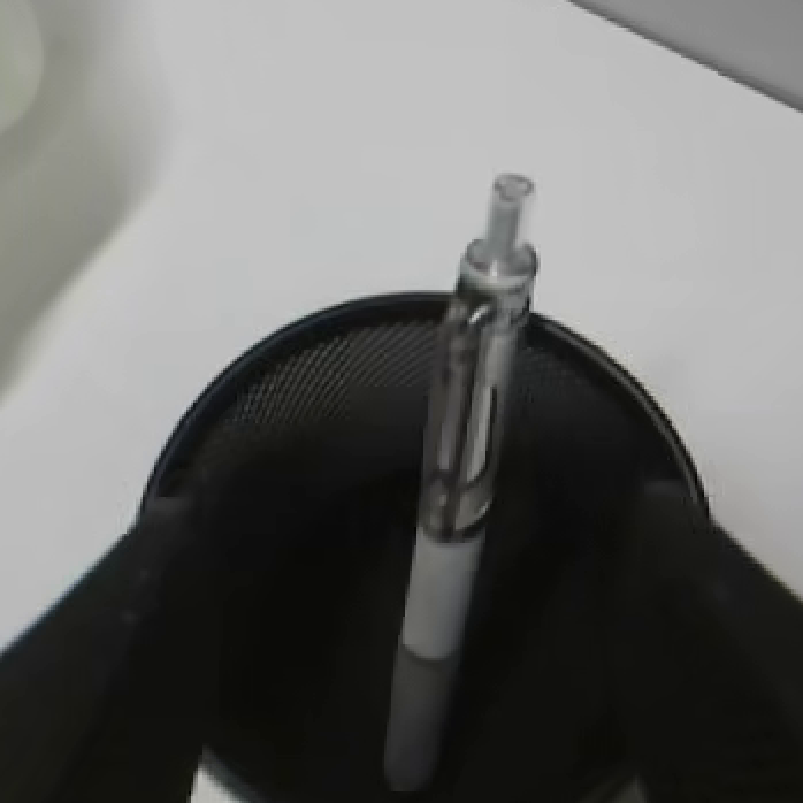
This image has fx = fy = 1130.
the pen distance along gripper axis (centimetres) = 3.3
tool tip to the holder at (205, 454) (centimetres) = 6.6
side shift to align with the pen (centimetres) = right 0.7
